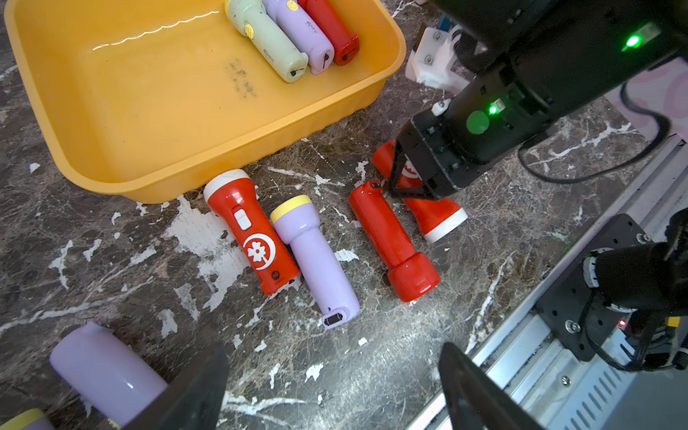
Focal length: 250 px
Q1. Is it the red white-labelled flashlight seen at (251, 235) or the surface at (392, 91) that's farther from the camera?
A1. surface at (392, 91)

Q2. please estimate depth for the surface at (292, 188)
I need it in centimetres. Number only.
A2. 28.7

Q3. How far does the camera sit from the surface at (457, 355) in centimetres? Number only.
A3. 8.7

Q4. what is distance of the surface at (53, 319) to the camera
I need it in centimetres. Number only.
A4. 21.2

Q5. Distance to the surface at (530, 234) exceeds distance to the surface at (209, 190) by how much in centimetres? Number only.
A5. 9.8

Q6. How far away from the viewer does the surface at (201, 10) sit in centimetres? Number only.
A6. 31.8

